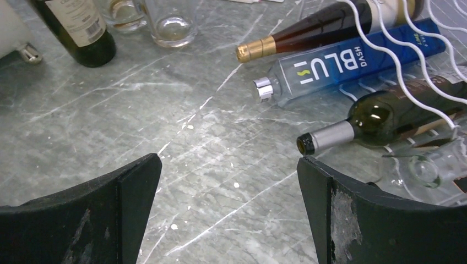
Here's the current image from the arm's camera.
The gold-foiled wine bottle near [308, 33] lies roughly 31.9 centimeters from the fingertips.
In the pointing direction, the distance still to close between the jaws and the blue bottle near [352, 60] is 21.0 centimeters.
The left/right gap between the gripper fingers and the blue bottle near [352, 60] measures 16.7 centimeters to the right.
